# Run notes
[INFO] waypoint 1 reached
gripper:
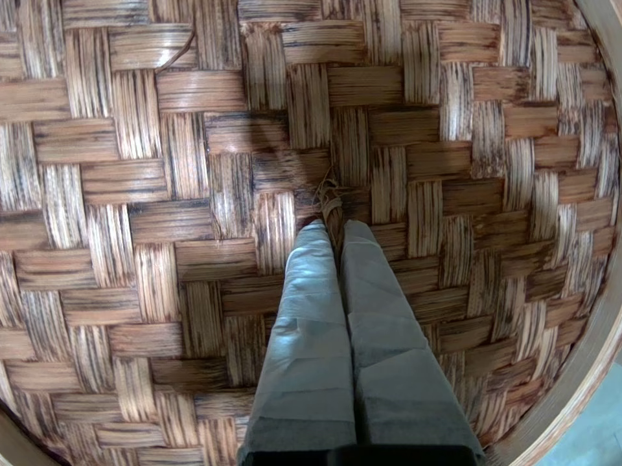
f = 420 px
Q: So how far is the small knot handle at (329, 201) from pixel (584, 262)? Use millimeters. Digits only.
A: 109
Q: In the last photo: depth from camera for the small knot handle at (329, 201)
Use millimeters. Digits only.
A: 139
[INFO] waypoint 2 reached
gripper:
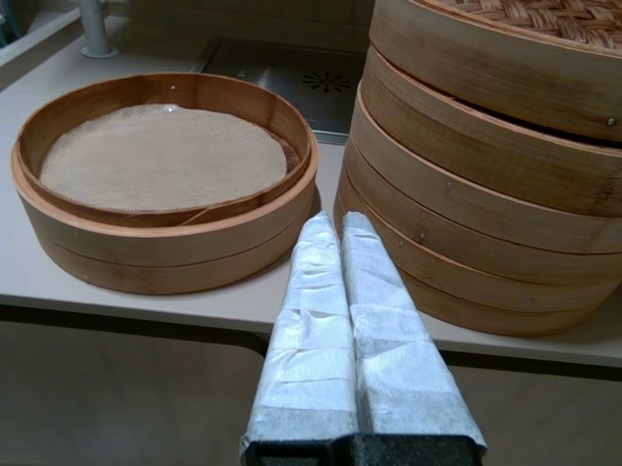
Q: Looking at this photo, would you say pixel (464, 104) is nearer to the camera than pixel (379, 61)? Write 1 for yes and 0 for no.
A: 1
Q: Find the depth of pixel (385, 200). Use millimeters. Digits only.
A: 310
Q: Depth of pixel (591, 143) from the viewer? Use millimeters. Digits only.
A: 229
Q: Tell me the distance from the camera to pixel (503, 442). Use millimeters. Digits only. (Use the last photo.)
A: 425
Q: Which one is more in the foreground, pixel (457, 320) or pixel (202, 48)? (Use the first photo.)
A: pixel (202, 48)
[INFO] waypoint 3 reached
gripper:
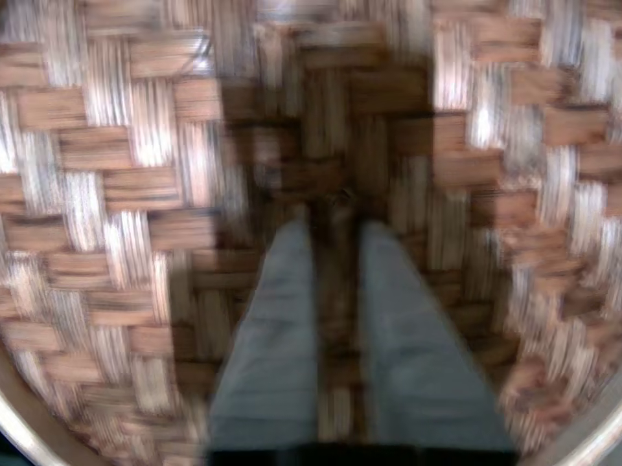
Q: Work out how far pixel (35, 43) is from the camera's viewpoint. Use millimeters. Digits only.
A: 126
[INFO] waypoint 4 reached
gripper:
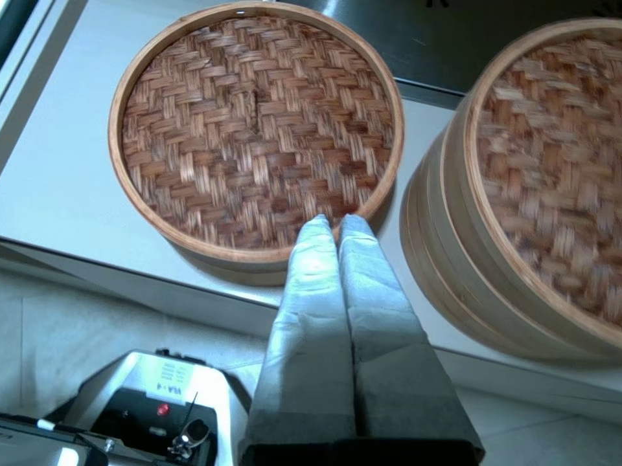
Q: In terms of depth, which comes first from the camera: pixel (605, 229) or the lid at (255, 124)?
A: pixel (605, 229)
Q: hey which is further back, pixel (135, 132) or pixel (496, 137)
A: pixel (135, 132)
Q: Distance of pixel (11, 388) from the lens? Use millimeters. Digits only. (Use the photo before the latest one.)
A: 157
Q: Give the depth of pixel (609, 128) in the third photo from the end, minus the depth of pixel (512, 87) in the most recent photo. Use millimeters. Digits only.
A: -94
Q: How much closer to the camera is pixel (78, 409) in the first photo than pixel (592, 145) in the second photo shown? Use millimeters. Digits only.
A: 81
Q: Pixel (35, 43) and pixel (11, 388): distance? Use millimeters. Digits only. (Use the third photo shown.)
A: 127
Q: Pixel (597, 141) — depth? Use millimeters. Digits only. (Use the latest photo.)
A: 313
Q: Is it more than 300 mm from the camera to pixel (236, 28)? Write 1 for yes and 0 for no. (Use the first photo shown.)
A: 0
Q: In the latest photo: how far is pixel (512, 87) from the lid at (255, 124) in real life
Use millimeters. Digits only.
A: 217
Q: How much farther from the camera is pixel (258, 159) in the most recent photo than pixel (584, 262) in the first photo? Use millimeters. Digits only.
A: 215
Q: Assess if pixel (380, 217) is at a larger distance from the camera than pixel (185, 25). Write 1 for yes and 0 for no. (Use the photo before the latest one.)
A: 1
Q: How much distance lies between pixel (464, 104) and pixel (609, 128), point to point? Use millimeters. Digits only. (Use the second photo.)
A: 73
